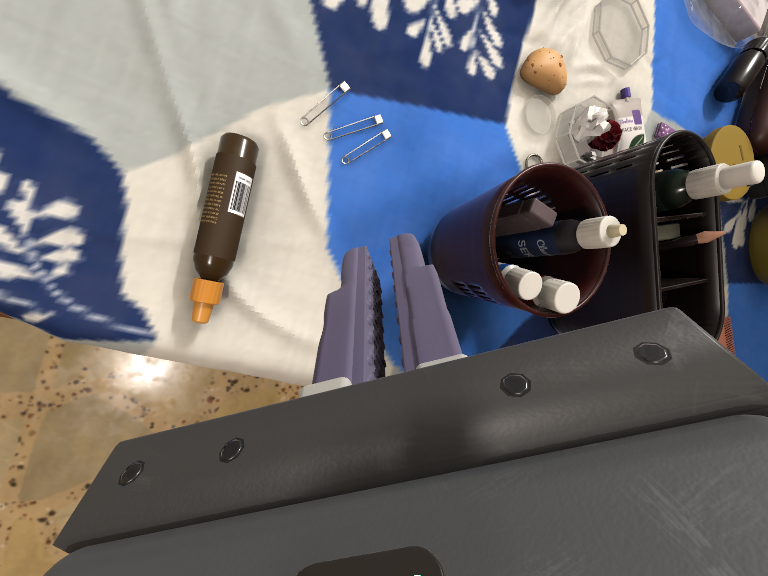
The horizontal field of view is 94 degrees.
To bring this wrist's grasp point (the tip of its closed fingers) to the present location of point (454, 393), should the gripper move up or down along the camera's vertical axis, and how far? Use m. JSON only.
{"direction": "down", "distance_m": 0.029}

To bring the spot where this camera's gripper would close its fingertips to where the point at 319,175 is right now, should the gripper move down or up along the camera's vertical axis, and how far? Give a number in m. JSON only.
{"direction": "up", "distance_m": 0.081}

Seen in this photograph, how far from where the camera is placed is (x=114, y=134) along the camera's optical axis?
24.8 cm

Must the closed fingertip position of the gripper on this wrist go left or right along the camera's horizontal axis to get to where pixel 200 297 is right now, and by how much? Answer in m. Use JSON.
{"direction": "left", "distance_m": 0.126}

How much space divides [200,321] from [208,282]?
28 mm

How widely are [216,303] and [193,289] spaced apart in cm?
1.8

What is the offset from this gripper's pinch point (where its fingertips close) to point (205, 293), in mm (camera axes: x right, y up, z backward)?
(-123, -15, -96)

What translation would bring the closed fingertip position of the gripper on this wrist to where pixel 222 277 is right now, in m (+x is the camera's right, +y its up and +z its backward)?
(-0.116, -0.004, -0.105)

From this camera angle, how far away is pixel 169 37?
0.26 meters

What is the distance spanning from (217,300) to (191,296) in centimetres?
1.7

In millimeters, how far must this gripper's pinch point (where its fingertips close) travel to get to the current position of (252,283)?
164

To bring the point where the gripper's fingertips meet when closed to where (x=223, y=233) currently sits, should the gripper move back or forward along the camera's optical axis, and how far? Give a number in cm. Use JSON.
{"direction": "forward", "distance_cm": 9.5}

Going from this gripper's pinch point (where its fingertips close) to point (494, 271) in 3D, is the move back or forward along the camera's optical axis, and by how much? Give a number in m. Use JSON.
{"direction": "forward", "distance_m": 0.082}

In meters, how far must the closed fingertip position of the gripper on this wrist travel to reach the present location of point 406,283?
0.04

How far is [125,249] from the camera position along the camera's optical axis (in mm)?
252

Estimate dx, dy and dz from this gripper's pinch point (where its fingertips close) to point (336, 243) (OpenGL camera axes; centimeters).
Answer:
(-4.0, 2.6, -15.0)

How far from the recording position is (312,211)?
29.1cm

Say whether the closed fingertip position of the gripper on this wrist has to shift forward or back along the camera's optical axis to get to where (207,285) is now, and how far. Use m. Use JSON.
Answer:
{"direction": "forward", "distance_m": 0.096}

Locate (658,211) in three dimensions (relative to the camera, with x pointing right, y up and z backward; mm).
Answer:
(240, 67, -315)

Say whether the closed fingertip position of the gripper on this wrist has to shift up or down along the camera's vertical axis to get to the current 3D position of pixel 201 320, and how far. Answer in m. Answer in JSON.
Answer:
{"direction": "down", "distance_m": 0.034}
